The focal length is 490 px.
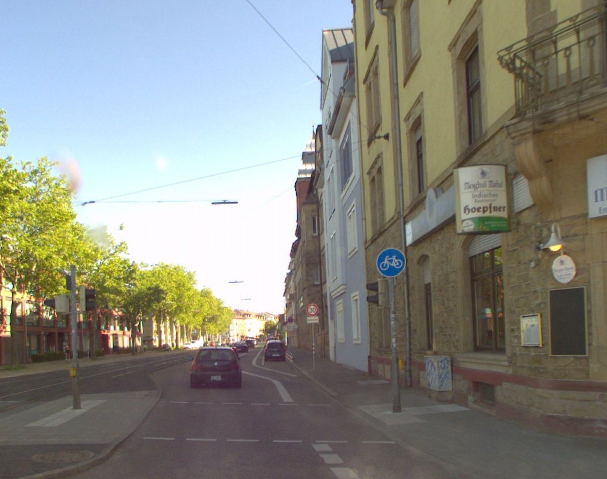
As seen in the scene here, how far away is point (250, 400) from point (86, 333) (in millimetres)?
56826

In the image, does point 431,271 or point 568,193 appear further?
point 431,271

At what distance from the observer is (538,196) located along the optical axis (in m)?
7.71

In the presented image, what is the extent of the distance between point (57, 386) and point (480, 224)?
14.9 m

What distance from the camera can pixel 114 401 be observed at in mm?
11348

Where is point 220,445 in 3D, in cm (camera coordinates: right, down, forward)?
(-124, 300, 679)

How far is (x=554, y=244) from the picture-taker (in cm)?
747

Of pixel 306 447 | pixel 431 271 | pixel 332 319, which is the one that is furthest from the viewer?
pixel 332 319

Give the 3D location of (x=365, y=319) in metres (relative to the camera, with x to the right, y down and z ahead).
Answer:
(2.44, 3.28, 20.30)

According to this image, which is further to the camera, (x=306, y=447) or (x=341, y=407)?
(x=341, y=407)

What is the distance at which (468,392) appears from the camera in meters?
10.4

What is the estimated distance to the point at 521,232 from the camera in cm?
863

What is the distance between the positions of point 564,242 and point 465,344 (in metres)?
3.74

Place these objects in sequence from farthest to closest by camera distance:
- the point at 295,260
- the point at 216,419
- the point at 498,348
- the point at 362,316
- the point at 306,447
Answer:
the point at 295,260 → the point at 362,316 → the point at 498,348 → the point at 216,419 → the point at 306,447

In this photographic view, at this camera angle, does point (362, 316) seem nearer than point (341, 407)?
No

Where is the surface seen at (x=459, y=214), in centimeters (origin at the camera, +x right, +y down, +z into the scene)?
(247, -32, 864)

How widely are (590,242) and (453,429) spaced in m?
3.31

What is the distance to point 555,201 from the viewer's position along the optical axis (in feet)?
25.6

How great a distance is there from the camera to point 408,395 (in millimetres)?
12416

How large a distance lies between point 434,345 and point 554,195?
636 cm

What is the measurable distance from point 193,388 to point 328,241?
638 inches

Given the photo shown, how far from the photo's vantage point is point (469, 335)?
35.5 feet

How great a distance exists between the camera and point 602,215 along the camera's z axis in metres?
7.38
